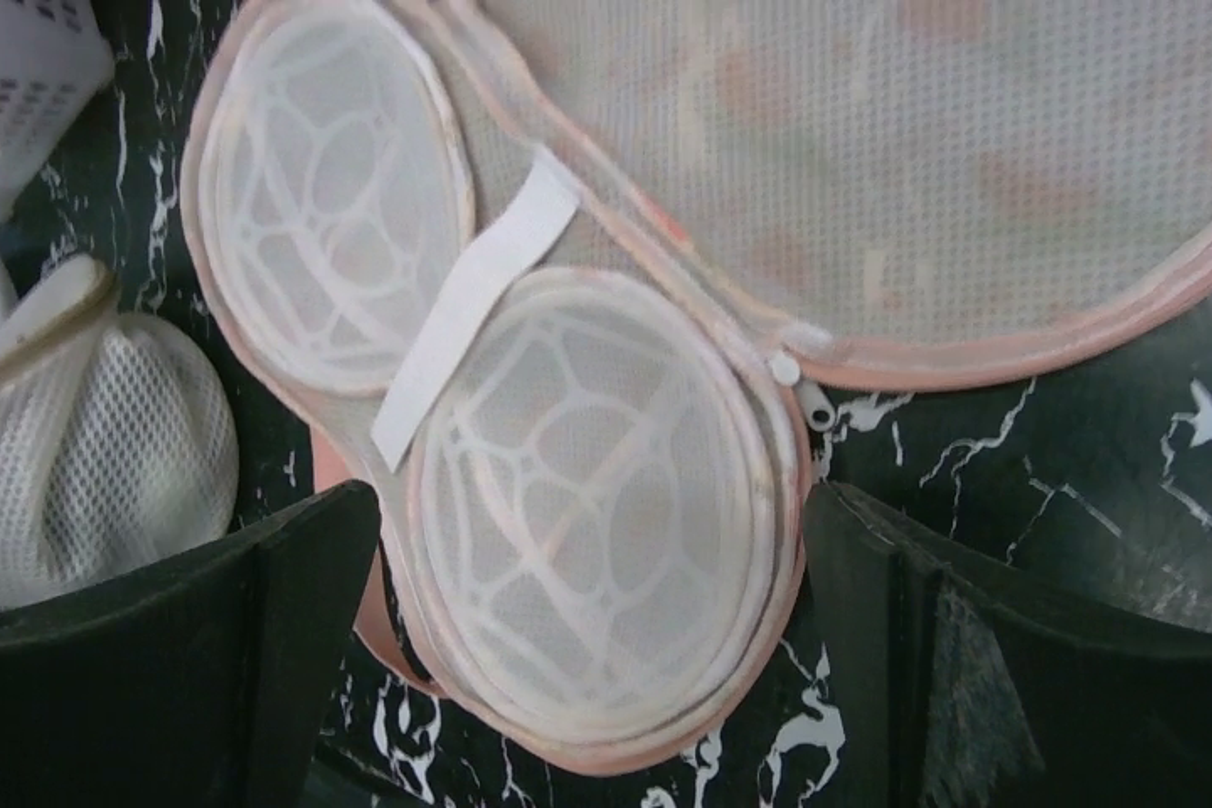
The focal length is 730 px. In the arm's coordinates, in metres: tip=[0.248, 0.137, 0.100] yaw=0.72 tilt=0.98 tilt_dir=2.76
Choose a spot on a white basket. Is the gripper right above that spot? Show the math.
White basket: pixel (10, 54)
Where the gripper would land: (719, 465)
Gap right in the image ≈ -0.359 m
Gap up in the image ≈ 0.181 m
Image right, in the arm's axes = (cos(yaw), sin(yaw)) = (cos(0.72), sin(0.72)) = (0.752, 0.659)
Image up, in the arm's axes = (-sin(yaw), cos(yaw)) = (-0.659, 0.752)
Move = gap right · image right + gap up · image up = -0.359 · (0.752, 0.659) + 0.181 · (-0.659, 0.752) = (-0.389, -0.100) m
Target = tip + move = (0.248, 0.137) + (-0.389, -0.100) = (-0.141, 0.037) m
Distance to move = √((-0.389)² + (-0.100)²) = 0.402 m
Lined up (within 0.02 m)? 0.402 ≥ 0.02, so no
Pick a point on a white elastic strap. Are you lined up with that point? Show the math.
White elastic strap: pixel (510, 244)
Where the gripper would land: (719, 465)
Gap right in the image ≈ -0.080 m
Gap up in the image ≈ 0.068 m
Image right, in the arm's axes = (cos(yaw), sin(yaw)) = (cos(0.72), sin(0.72)) = (0.752, 0.659)
Image up, in the arm's axes = (-sin(yaw), cos(yaw)) = (-0.659, 0.752)
Move = gap right · image right + gap up · image up = -0.080 · (0.752, 0.659) + 0.068 · (-0.659, 0.752) = (-0.105, -0.002) m
Target = tip + move = (0.248, 0.137) + (-0.105, -0.002) = (0.143, 0.135) m
Distance to move = √((-0.105)² + (-0.002)²) = 0.105 m
Lined up (within 0.02 m)? 0.105 ≥ 0.02, so no
